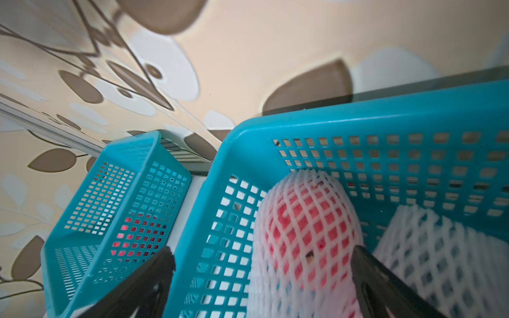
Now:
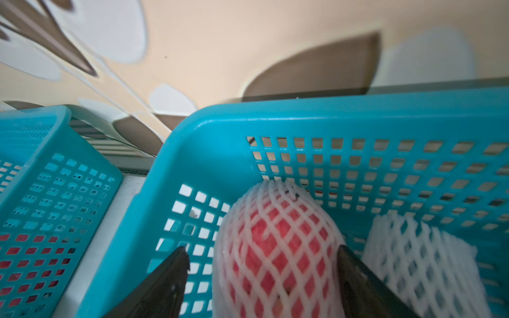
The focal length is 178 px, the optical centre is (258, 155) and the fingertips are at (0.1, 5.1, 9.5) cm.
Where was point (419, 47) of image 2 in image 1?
[377, 62]
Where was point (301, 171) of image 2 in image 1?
[318, 164]
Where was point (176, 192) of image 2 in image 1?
[227, 180]
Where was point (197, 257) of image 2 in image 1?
[242, 227]
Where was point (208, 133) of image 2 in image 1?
[246, 139]
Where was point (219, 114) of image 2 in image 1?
[252, 125]
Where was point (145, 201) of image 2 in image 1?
[208, 187]
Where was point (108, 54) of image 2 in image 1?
[179, 97]
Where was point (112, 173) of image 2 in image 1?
[185, 175]
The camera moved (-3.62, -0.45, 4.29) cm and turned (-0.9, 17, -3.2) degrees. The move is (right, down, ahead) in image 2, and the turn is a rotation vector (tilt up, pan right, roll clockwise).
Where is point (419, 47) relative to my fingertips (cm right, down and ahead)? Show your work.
Match in image 1: (377, 62)
Lens distortion: small
With the camera's turn undone = (377, 62) rotated by (0.9, -17, 3.2) degrees = (316, 76)
Disparity in x = 316 - 419 = -103 px
Pixels from centre = 316 - 258 = 58 px
Depth = (focal length × move right - pixels from centre × move ahead) / disparity = (178 × (-3.62) - 58 × 4.29) / (-103) = (-644.36 - 248.82) / (-103) = -893.18 / (-103) = 8.7 cm
Right of the camera ≈ 7.9 cm
Down from the camera ≈ -4.9 cm
From the fingertips = (right, down, depth) - fingertips = (7.9, -4.9, 8.7) - (0.1, 5.1, 9.5) = (7.8, -10.0, -0.8) cm
Would closing now pinch that exact spot? no
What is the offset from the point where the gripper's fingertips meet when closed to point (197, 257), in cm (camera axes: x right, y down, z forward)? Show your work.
Match in image 1: (242, 227)
Lens distortion: small
With the camera's turn undone = (242, 227) rotated by (0.9, -17, 3.2) degrees = (182, 227)
Disparity in y = 227 - 257 = -30 px
Pixels from centre = 227 - 155 = 72 px
Depth = (focal length × move down - pixels from centre × move ahead) / disparity = (178 × (-0.45) - 72 × 4.29) / (-30) = (-80.1 - 308.88) / (-30) = -388.98 / (-30) = 13.0 cm
Right of the camera ≈ -4.5 cm
Down from the camera ≈ 6.9 cm
From the fingertips = (right, down, depth) - fingertips = (-4.5, 6.9, 13.0) - (0.1, 5.1, 9.5) = (-4.6, 1.8, 3.5) cm
Would closing now pinch that exact spot? no
